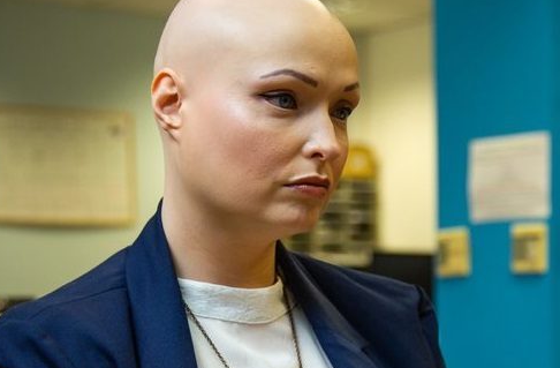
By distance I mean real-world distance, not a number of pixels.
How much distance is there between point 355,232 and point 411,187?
540 millimetres

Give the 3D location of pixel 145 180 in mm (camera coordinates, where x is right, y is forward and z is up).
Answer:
(-888, 8298, 23)

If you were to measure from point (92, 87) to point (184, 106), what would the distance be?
7.09 metres

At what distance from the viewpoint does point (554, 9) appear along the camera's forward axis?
11.3 ft

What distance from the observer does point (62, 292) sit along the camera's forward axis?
114 cm

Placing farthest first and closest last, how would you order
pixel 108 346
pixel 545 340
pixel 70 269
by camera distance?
1. pixel 70 269
2. pixel 545 340
3. pixel 108 346

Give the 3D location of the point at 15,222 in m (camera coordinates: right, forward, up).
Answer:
(-1.65, 7.84, -0.24)

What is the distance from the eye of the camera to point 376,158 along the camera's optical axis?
29.7 ft

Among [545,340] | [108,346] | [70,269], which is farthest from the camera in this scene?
[70,269]

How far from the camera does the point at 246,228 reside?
3.85 ft

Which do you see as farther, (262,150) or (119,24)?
(119,24)

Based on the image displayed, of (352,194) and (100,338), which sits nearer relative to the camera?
(100,338)

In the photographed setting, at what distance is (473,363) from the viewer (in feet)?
12.0

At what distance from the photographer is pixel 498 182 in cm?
360

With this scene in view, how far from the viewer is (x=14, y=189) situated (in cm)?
783

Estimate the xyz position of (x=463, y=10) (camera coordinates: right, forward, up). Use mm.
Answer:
(545, 3726, 513)

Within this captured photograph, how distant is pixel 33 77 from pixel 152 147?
3.05 ft

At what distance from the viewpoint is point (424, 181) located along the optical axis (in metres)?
8.61

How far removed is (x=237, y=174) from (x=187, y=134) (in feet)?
0.23

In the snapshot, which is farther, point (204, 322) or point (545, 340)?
point (545, 340)

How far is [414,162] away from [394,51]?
2.60 feet

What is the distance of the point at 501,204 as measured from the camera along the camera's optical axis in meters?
3.59

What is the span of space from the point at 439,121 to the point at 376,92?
5256 mm
